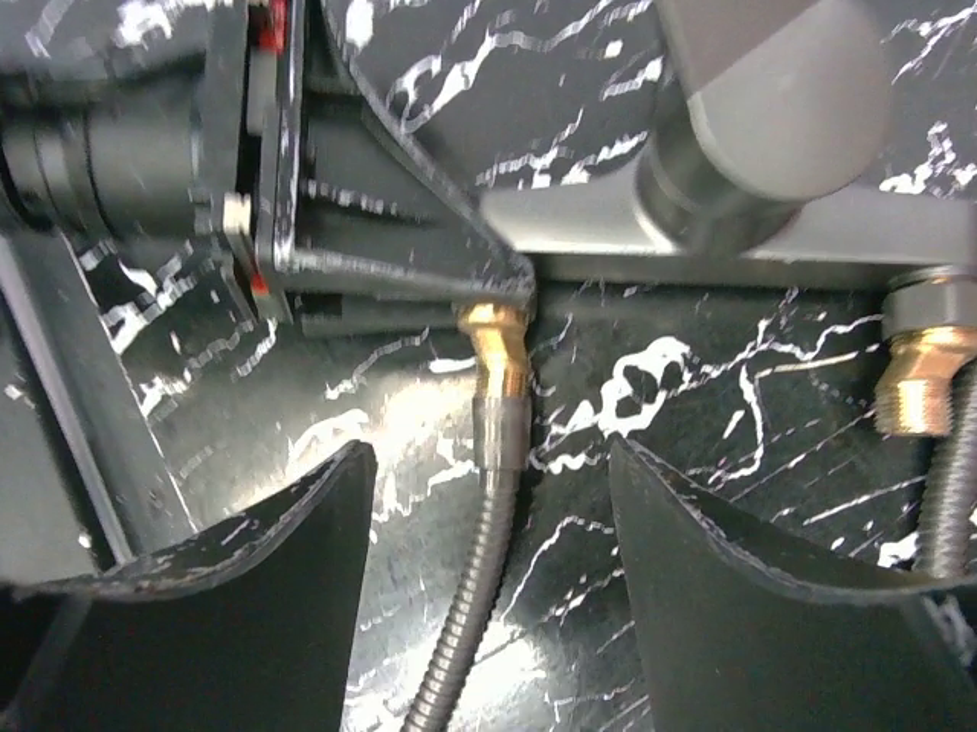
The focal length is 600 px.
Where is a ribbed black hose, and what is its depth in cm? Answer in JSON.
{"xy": [452, 659], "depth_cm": 21.2}
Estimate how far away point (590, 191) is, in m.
0.206
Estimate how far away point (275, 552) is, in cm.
8.3
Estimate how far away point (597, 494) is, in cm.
21.8
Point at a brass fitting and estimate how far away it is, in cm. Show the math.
Pixel: (913, 395)
Endpoints: (905, 435), (940, 326)
Apparent size = √((940 - 905)² + (435 - 326)²) = 114 px
Physical size ≈ 3.6 cm
Distance = focal length × physical size / apparent size = 600 × 3.6 / 114 = 18.9 cm
